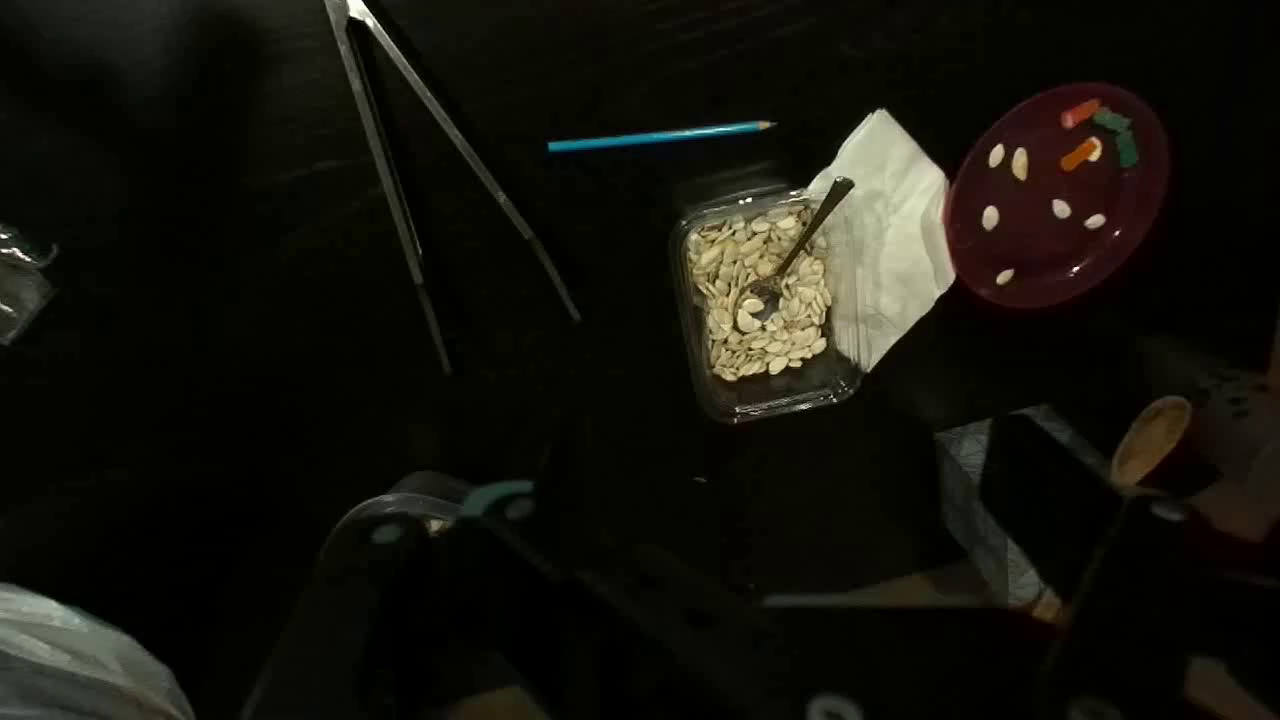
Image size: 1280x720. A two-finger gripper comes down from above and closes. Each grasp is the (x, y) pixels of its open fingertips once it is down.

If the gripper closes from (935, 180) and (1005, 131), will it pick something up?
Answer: No

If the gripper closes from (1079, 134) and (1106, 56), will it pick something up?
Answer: Yes

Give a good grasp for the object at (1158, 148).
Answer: [[1043, 254], [1047, 311]]

